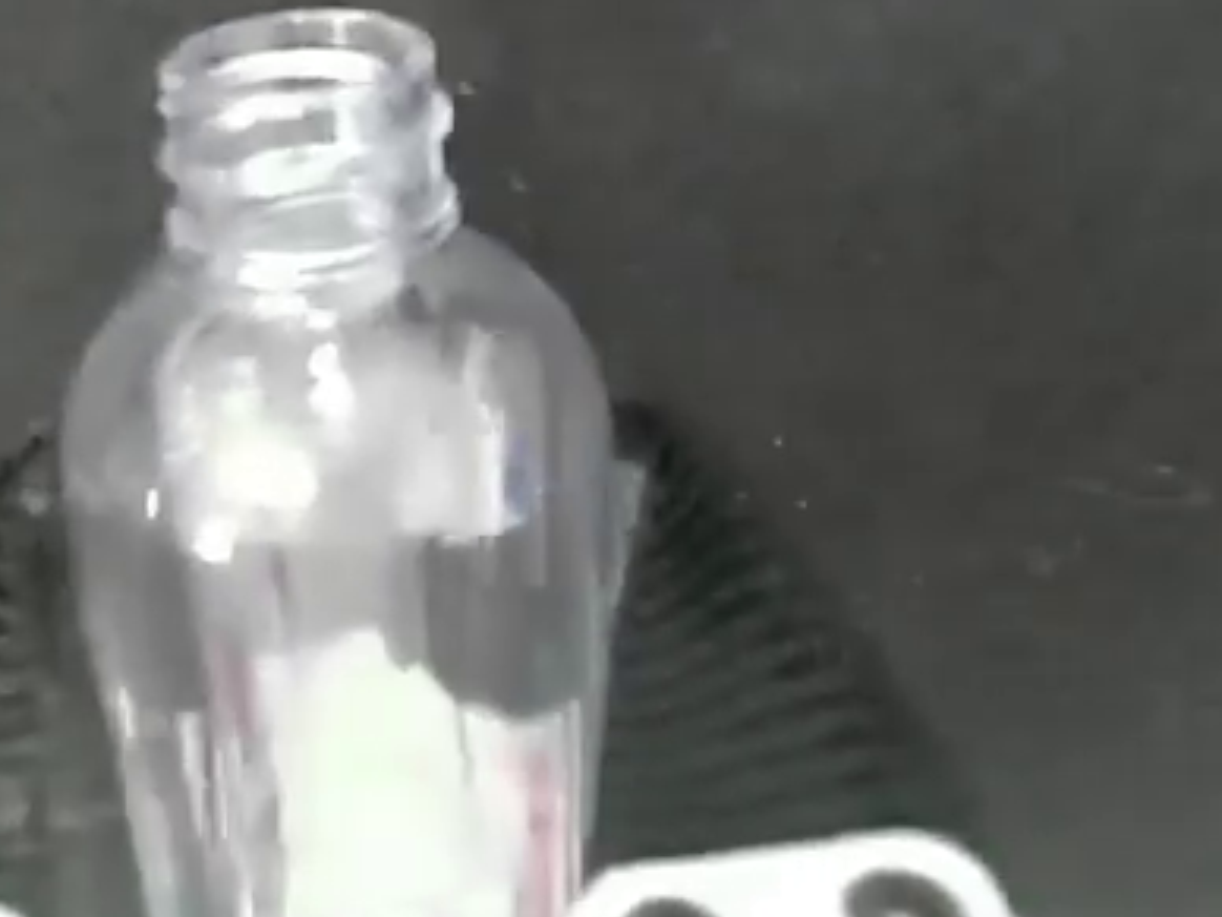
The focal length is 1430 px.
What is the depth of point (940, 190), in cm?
12.2
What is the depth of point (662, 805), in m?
0.090
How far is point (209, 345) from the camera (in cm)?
10.8
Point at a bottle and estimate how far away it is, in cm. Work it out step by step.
Location: (348, 553)
Endpoints: (70, 524), (612, 524)
Apparent size = 612 - 70 = 542 px
Physical size ≈ 4.2 cm
Distance from the camera = focal length · physical size / apparent size = 1430 · 4.2 / 542 = 11.1 cm
